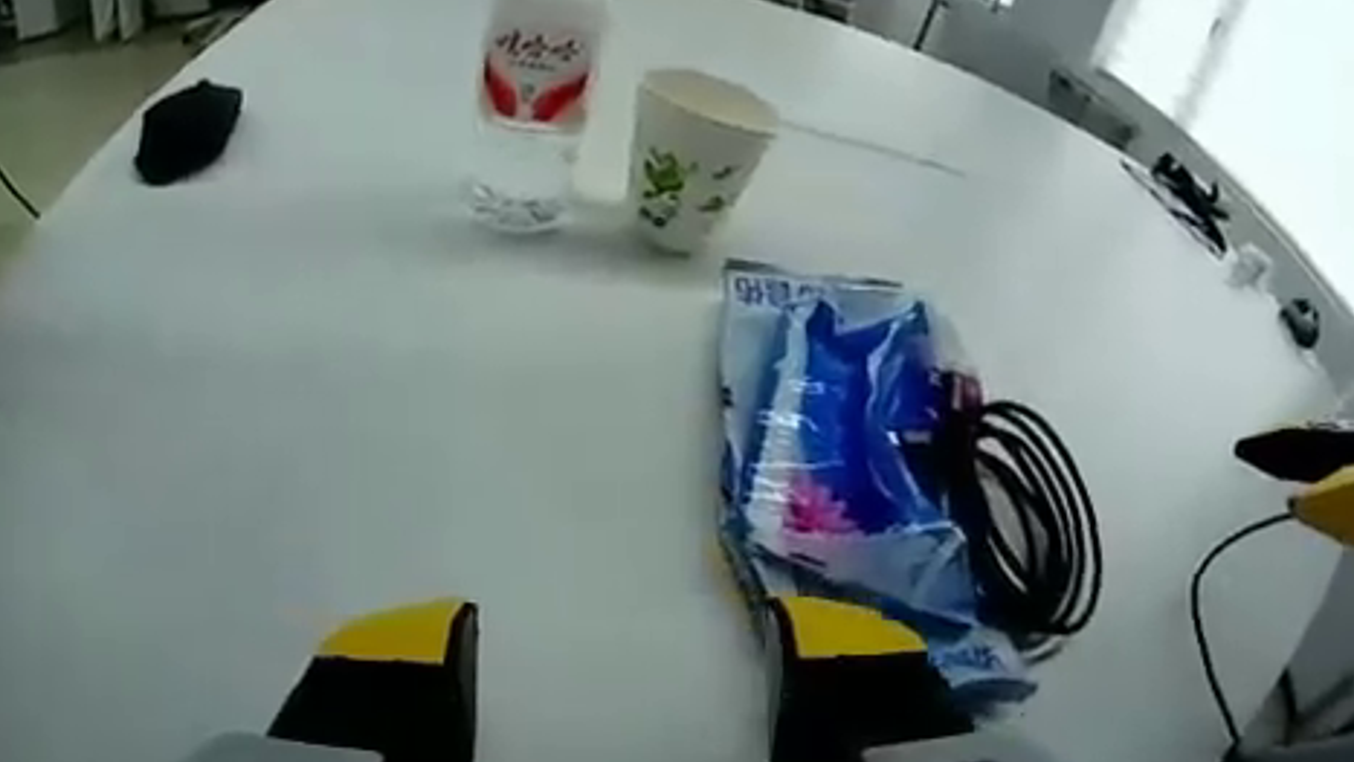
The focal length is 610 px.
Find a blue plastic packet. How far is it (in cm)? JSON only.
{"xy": [836, 456], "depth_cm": 21.6}
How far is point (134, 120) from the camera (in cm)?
30.7
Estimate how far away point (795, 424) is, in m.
0.23
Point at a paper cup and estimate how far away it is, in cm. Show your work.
Location: (697, 160)
Edges: (632, 156), (756, 169)
Span in pixels = √((756 - 632)² + (169 - 156)²) = 125 px
Real span ≈ 6.0 cm
Depth = focal length · real span / span in pixels = 610 · 6.0 / 125 = 29.3 cm
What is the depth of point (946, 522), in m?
0.17
